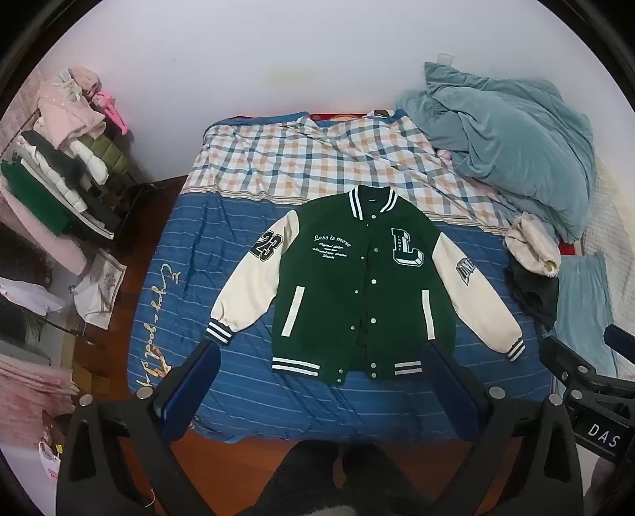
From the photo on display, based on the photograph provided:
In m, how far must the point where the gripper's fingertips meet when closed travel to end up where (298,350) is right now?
0.521

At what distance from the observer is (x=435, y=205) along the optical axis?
2.650 feet

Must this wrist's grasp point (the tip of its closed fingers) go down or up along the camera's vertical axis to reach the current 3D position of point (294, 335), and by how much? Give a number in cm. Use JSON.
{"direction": "down", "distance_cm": 14.4}

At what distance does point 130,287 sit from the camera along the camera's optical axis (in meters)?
1.222

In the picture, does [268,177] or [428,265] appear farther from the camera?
[268,177]

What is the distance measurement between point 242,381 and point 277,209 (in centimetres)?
58.2

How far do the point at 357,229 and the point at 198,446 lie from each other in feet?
4.065

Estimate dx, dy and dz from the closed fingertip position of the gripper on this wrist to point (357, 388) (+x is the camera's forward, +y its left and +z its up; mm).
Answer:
(447, -98, -279)

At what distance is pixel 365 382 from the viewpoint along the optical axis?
0.584m

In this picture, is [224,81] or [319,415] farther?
[224,81]

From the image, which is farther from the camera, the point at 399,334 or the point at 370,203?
the point at 370,203

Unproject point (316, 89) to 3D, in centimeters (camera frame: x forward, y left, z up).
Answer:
(96.9, 1.7, 88.8)

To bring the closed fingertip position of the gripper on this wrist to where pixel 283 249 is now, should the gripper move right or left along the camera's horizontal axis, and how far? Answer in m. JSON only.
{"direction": "left", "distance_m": 0.116}

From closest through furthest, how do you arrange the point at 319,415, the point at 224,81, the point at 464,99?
the point at 319,415
the point at 464,99
the point at 224,81

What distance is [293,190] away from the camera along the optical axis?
2.881 ft

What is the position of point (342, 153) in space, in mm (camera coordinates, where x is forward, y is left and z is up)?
(936, -95, 479)

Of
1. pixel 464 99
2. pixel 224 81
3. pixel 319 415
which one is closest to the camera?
pixel 319 415

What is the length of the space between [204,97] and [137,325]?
1160mm

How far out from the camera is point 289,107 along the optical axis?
107.0cm

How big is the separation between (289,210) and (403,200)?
0.399 metres

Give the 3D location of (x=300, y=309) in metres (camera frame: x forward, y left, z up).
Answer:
(0.672, 0.054, -0.112)

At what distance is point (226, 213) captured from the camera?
84.0 cm

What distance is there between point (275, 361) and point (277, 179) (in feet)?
2.184

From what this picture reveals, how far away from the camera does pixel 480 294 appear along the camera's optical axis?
665mm

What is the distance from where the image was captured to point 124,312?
3.796 ft

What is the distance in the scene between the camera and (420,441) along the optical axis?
1.684ft

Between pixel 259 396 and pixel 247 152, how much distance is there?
96.5cm
